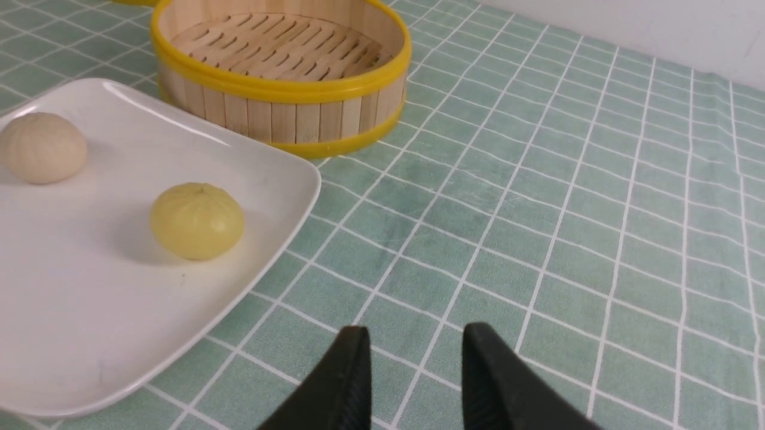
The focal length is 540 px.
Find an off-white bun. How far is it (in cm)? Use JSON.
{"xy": [43, 145], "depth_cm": 36.0}
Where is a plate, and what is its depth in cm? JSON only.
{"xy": [110, 305], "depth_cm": 31.5}
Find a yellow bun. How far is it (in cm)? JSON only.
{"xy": [198, 214], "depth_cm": 32.5}
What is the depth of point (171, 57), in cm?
41.9
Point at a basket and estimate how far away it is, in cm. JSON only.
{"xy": [282, 67], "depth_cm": 49.7}
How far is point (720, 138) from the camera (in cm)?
56.8
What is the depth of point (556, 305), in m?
0.37
